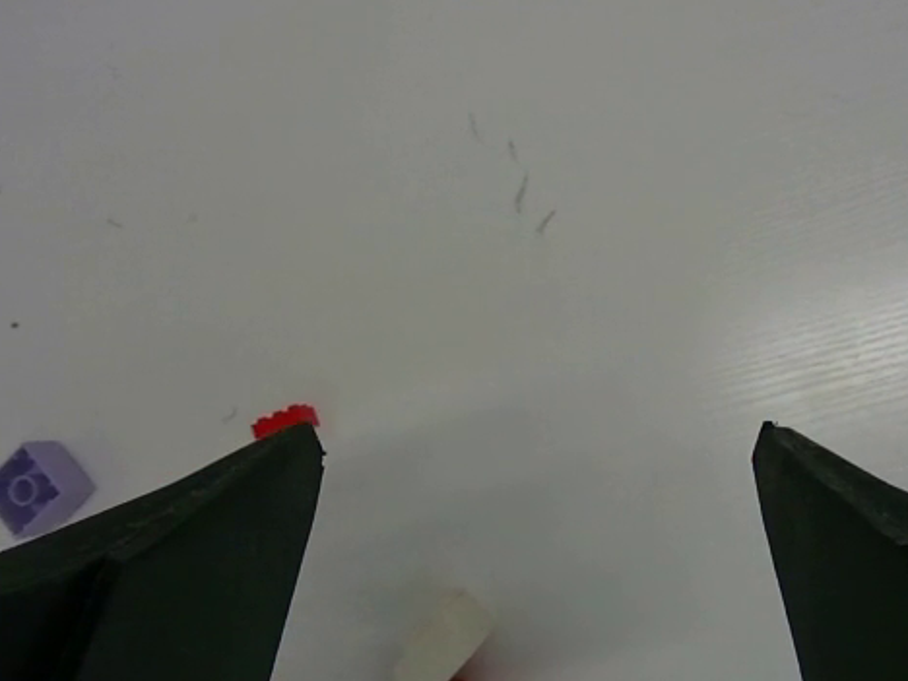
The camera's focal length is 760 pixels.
> how far forward along the gripper's axis is the purple brick at pixel (x=41, y=484) relative to the finger tips
Measure in metres.
0.091
> Operator question: is the purple brick at pixel (x=41, y=484) to the gripper's left in this view?
yes
